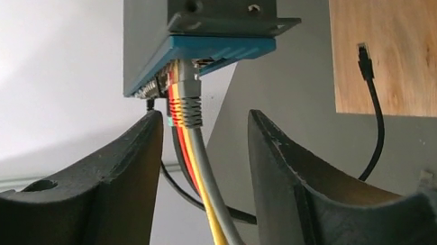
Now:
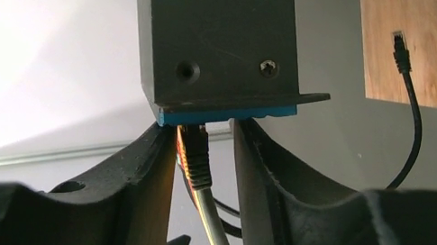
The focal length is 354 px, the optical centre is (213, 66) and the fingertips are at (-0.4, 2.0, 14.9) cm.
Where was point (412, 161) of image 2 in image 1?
[374, 161]
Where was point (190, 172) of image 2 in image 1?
[184, 112]
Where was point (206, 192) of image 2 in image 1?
[199, 133]
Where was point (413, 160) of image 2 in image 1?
[375, 160]
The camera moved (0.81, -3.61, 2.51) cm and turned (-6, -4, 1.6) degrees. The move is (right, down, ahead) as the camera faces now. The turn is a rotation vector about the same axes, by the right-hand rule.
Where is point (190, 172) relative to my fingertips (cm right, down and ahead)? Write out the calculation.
Match in image 1: (184, 112)
Lens distortion: small
With the camera's turn undone = (184, 112) rotated by (6, 4, -1.6) degrees = (210, 75)
Parallax in y = 75 - 172 = -97 px
Pixels from centre = 75 - 66 = 9 px
Depth = (focal length * move down - pixels from centre * move ahead) / parallax = (354 * (-3.61) - 9 * 2.51) / (-97) = (-1277.94 - 22.59) / (-97) = -1300.53 / (-97) = 13.4 cm
Right of the camera = (x - centre x) * depth / focal length = (190 - 213) * 13.4 / 354 = -0.9 cm
Down from the camera = (y - centre y) * depth / focal length = (172 - 66) * 13.4 / 354 = 4.0 cm
From the fingertips = (right, down, depth) - fingertips = (-0.9, 4.0, 13.4) - (-0.4, 2.0, 14.9) = (-0.5, 2.0, -1.5) cm
Between the fingers? maybe
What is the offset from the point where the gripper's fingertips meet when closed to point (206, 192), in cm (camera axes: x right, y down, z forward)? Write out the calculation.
Match in image 1: (199, 133)
Lens distortion: small
With the camera's turn undone = (199, 133) rotated by (6, 4, -1.6) degrees = (225, 95)
Parallax in y = 95 - 192 = -97 px
Pixels from centre = 95 - 66 = 29 px
Depth = (focal length * move down - pixels from centre * move ahead) / parallax = (354 * (-3.61) - 29 * 2.51) / (-97) = (-1277.94 - 72.79) / (-97) = -1350.73 / (-97) = 13.9 cm
Right of the camera = (x - centre x) * depth / focal length = (206 - 213) * 13.9 / 354 = -0.3 cm
Down from the camera = (y - centre y) * depth / focal length = (192 - 66) * 13.9 / 354 = 4.9 cm
From the fingertips = (right, down, depth) - fingertips = (-0.3, 4.9, 13.9) - (-0.4, 2.0, 14.9) = (0.1, 2.9, -1.0) cm
Between the fingers? maybe
